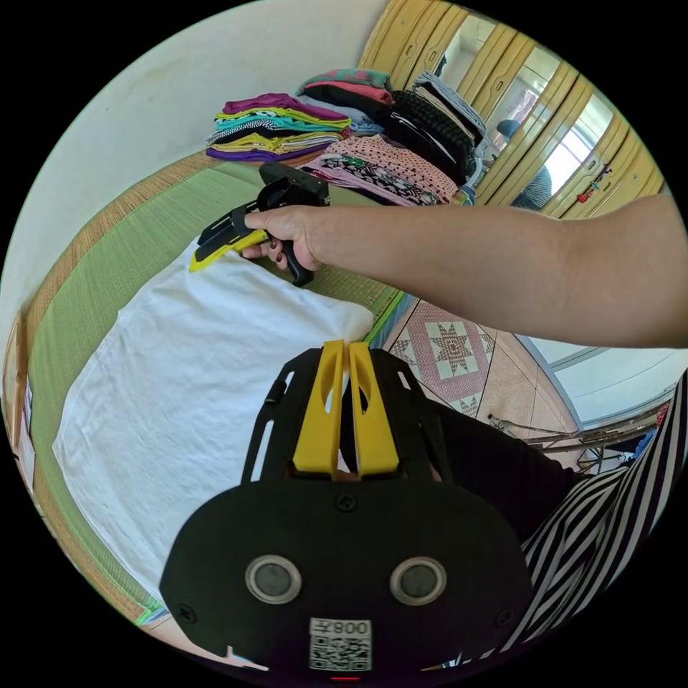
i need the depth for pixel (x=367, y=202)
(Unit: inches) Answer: 30 inches
